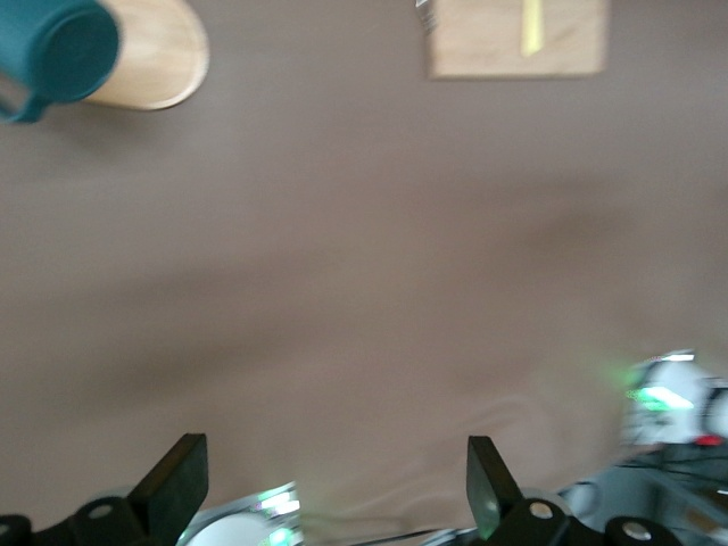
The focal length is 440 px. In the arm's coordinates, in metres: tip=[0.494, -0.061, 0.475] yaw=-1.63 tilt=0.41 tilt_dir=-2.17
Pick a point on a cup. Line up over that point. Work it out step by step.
Cup: at (57, 48)
Going straight down, the gripper lands at: (234, 230)
Gap right in the image ≈ -0.136 m
Gap up in the image ≈ 0.191 m
Image right, in the arm's axes = (cos(yaw), sin(yaw)) = (cos(-1.63), sin(-1.63)) = (-0.059, -0.998)
Image up, in the arm's axes = (-sin(yaw), cos(yaw)) = (0.998, -0.059)
Move = gap right * image right + gap up * image up = -0.136 * (-0.059, -0.998) + 0.191 * (0.998, -0.059) = (0.199, 0.124) m
New position = tip + move = (0.494, -0.061) + (0.199, 0.124) = (0.693, 0.063) m
Length of the move = sqrt(0.199^2 + 0.124^2) = 0.234 m
Lined up already (within 0.02 m)? 0.234 >= 0.02, so no
